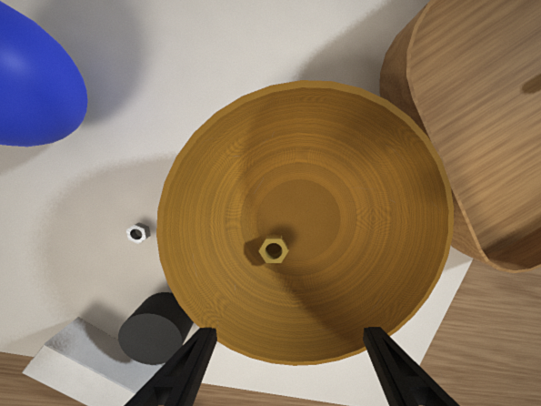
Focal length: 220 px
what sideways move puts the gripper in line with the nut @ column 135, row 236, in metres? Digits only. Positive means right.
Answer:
-0.116
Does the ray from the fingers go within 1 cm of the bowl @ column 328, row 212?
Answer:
No
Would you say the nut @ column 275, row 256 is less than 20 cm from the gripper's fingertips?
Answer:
Yes
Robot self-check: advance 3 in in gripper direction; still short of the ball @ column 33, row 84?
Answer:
No
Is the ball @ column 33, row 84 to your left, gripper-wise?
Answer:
Yes
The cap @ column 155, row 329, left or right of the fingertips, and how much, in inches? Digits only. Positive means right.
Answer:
-3.8
